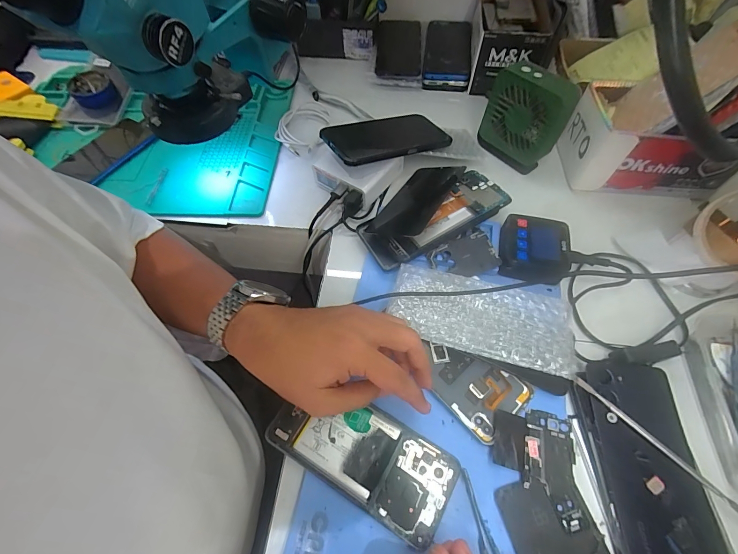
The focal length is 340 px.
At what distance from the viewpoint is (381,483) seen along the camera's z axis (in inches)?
11.16

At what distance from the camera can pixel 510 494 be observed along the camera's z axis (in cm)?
28.3

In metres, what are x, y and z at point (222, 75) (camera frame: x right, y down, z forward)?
(-0.169, -0.232, 0.394)

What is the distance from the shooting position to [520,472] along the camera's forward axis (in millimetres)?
290

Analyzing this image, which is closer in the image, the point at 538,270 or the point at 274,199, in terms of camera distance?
the point at 538,270

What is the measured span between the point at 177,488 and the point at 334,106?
1.733ft

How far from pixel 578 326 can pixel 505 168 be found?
23.7 cm

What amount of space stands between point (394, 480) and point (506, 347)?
0.499ft

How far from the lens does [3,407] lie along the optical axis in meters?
0.178

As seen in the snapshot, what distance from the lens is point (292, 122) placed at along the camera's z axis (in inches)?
20.73

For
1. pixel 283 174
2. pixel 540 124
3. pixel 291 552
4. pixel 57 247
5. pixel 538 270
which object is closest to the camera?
pixel 57 247

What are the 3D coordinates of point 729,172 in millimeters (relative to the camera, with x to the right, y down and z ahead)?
(433, -126, 410)

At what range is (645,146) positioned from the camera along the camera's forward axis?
394 mm

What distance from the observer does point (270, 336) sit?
0.846ft

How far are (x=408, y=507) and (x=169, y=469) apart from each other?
192 millimetres

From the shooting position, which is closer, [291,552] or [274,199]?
[291,552]

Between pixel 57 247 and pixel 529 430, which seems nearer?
pixel 57 247

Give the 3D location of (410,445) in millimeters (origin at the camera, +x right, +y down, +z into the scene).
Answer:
(36, 147, 297)

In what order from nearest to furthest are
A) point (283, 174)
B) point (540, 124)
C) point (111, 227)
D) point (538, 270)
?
point (111, 227), point (538, 270), point (540, 124), point (283, 174)

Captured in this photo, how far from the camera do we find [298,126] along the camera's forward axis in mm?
527

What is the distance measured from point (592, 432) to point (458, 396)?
0.390 ft

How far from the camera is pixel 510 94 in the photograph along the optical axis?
0.420 meters

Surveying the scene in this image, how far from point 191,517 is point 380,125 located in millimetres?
461
